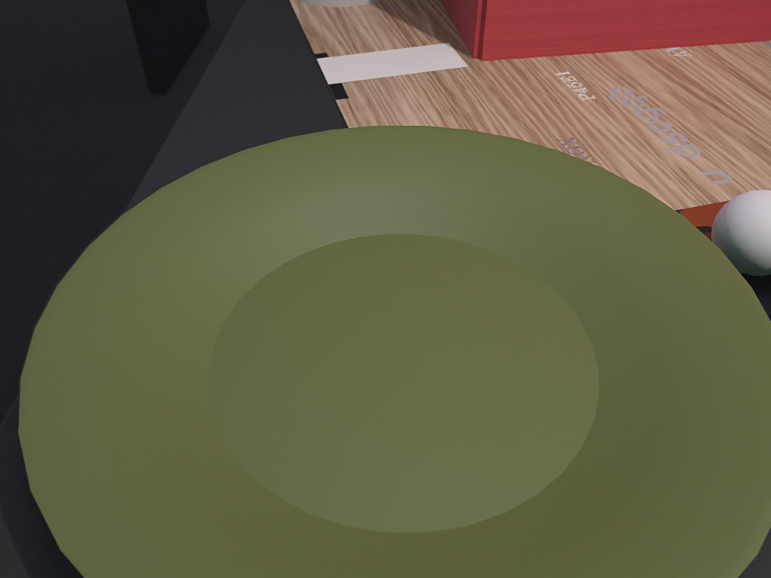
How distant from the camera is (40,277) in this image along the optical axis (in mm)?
1547

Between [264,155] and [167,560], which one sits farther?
[264,155]

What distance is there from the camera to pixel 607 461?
16.4 centimetres

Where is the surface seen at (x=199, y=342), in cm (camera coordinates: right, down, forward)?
(-5.3, 1.5, 19.5)

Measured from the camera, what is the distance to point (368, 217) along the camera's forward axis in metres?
0.24

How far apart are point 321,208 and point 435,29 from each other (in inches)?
7.08

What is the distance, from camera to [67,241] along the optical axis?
164.1 centimetres

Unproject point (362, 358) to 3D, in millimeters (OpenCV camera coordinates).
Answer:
(-6, 19, 192)

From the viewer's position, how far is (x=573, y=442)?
0.564 ft

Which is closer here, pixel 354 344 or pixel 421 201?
pixel 354 344

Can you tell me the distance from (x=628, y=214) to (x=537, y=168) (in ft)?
0.12

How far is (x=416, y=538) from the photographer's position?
0.15 metres

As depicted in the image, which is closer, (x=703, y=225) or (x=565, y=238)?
(x=565, y=238)

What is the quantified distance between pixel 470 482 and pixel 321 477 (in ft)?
0.12

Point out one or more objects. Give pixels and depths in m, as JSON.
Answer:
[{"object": "plate", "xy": [401, 373], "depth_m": 0.188}]

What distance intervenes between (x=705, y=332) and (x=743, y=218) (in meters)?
0.05

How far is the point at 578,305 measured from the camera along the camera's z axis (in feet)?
0.68

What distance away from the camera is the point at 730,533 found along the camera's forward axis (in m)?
0.14
